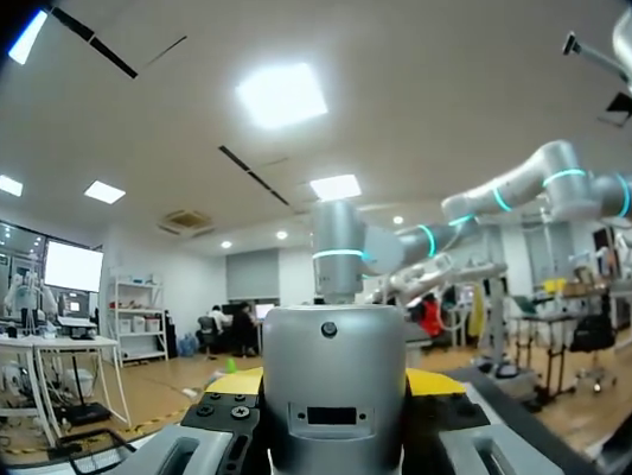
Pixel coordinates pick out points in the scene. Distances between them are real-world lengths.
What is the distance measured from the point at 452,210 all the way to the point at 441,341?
4.522 meters

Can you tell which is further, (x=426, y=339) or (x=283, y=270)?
(x=283, y=270)

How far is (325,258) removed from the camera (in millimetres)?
469

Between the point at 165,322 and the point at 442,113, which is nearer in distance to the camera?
the point at 442,113

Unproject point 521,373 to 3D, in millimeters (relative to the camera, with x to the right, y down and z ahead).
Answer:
(1589, 1029, 1249)

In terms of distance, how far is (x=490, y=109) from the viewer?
1.775 m

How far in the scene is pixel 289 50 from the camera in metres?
1.422

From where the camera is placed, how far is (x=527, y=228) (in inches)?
154.14

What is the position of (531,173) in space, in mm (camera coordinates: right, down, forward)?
(504, -171, 421)

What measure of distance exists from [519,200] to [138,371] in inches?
178.20

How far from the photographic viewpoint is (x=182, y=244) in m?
5.160

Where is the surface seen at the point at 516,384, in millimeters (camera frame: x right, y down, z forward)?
(1483, 1066, 1181)

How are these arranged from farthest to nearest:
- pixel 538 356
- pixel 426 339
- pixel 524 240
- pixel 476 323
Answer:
pixel 524 240 > pixel 476 323 > pixel 538 356 > pixel 426 339

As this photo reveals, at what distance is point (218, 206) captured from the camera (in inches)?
148.32

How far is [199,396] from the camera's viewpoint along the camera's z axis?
2228 millimetres

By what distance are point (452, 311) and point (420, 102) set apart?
4142mm

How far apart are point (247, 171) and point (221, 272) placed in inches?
155.00

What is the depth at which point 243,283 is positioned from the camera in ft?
18.632

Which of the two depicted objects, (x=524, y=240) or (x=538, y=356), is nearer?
(x=538, y=356)

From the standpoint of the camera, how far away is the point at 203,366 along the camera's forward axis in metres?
3.664

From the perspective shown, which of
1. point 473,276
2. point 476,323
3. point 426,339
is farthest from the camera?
point 476,323

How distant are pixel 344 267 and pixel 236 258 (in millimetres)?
5783

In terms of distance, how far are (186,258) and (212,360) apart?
239.2 centimetres
